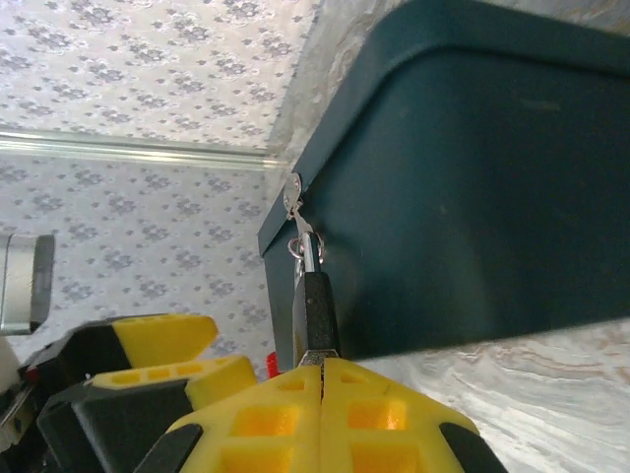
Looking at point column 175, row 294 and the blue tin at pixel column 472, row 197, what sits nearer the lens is the blue tin at pixel column 472, row 197.
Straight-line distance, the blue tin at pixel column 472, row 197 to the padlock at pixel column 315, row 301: 4.8 centimeters.
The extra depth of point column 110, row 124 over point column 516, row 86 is 65.3 centimeters.
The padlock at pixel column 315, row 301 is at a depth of 10.5 centimeters.
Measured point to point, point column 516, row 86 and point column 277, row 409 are 9.4 centimeters apart.
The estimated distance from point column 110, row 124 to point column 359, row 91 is 78.5 centimeters.
